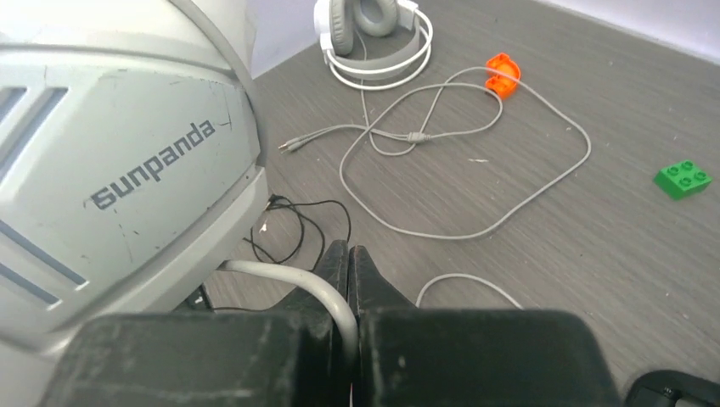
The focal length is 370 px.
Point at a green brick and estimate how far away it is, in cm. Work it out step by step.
Position in the image: (683, 180)
Endpoints: (669, 195), (694, 165)
Size in pixels = sqrt((694 - 669)^2 + (195 - 165)^2) = 39 px
Real size: about 4.1 cm
Depth = focal length * real size / size in pixels = 370 * 4.1 / 39 = 38.9 cm
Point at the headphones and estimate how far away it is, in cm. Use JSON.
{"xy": [376, 16], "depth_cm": 65.3}
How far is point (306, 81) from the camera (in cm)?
65.2
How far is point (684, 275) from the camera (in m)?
0.345
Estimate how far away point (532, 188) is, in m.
0.433
